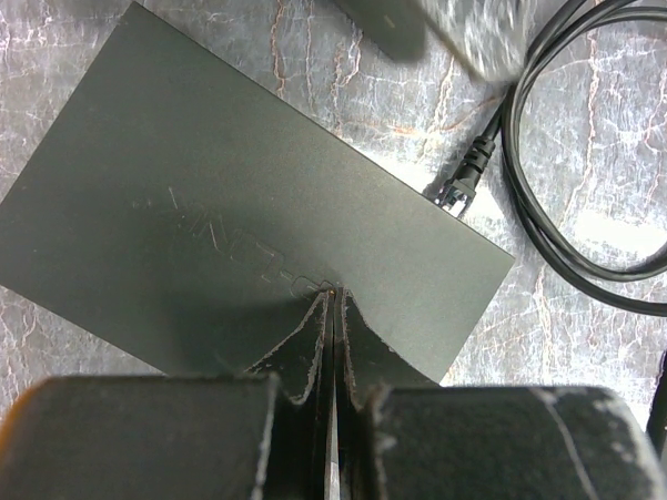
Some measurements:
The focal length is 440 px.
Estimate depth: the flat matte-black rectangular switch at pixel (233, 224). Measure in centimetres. 14.7 cm
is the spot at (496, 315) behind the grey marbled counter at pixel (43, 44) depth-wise yes
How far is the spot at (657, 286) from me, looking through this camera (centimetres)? 20.0 cm
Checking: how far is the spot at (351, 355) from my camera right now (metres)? 0.091 m
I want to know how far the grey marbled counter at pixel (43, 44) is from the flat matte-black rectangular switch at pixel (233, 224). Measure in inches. 3.8 in
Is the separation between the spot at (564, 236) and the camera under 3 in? no
